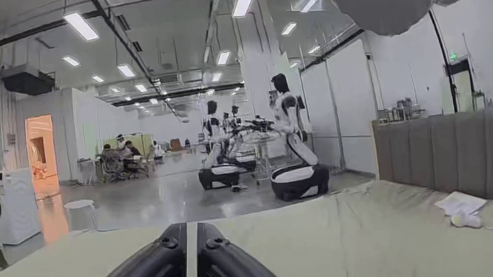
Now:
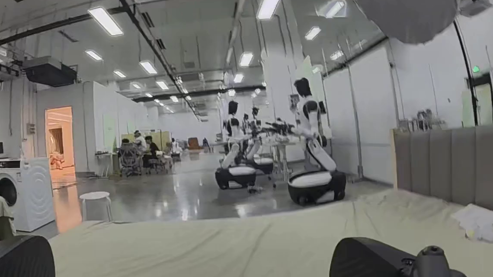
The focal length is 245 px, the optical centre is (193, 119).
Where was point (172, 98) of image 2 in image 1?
[152, 101]
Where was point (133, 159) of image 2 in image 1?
[116, 165]
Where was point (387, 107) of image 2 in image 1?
[366, 99]
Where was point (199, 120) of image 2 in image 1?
[180, 121]
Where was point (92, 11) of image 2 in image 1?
[67, 17]
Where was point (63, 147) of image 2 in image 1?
[45, 156]
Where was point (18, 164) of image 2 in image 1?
[0, 177]
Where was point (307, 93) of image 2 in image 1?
[285, 89]
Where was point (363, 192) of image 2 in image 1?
[346, 184]
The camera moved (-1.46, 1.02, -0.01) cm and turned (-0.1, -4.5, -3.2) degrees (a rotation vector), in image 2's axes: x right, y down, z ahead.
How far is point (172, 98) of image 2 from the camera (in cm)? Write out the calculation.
Same point in image 1: (152, 101)
Lens distortion: small
With the camera's turn undone = (152, 101) rotated by (0.1, 4.5, 3.2) degrees = (173, 99)
Parallax in x = 173 - 172 = 1 px, too small to triangulate
Depth by eye ≈ 923.3 cm
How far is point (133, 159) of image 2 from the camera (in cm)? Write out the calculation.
Same point in image 1: (116, 165)
Lens distortion: small
With the camera's turn undone = (116, 165) rotated by (0.1, 4.5, 3.2) degrees = (134, 160)
Parallax in x = 134 - 133 = 1 px, too small to triangulate
Depth by eye ≈ 736.4 cm
